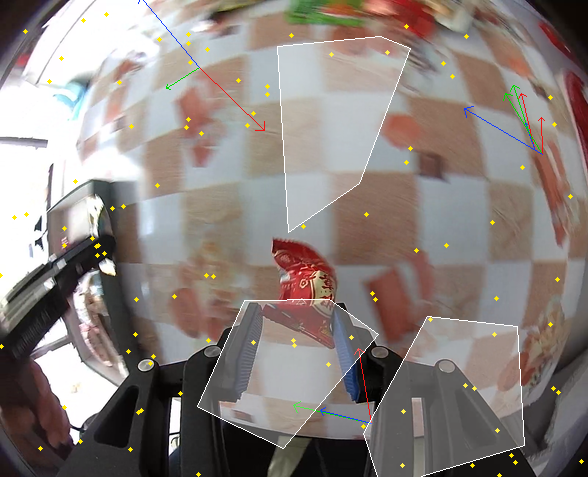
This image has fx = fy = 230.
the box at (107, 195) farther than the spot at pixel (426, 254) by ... 5.2 centimeters.
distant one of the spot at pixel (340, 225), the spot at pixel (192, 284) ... The spot at pixel (192, 284).
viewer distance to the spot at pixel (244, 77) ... 16.2 centimeters.
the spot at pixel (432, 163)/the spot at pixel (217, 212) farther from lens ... The spot at pixel (217, 212).
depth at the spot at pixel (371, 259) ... 16.5 centimeters.
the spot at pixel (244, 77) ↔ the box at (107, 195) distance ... 21.7 centimeters.
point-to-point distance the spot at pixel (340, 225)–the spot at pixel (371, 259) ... 3.5 centimeters.
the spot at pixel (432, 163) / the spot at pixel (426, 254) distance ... 7.3 centimeters.
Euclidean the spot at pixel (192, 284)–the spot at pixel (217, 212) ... 7.3 centimeters.
